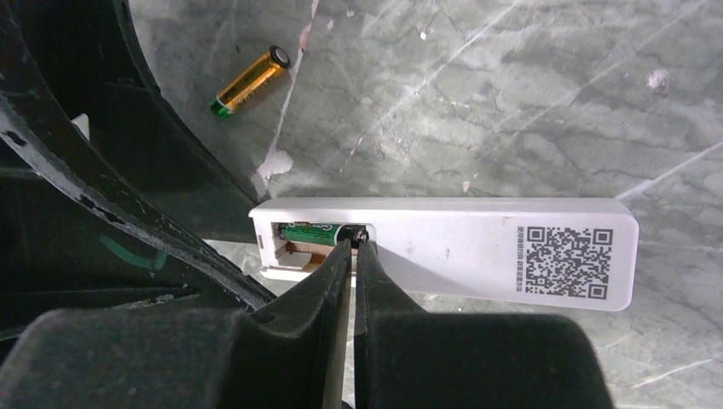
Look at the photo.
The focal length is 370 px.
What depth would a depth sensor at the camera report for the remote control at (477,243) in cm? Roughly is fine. 13
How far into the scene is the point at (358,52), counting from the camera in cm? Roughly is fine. 14
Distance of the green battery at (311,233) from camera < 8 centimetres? Nope
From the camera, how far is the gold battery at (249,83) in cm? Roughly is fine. 15
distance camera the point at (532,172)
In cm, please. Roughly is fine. 14
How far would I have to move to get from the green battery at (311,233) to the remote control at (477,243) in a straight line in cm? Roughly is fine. 7
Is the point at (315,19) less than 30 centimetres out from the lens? Yep
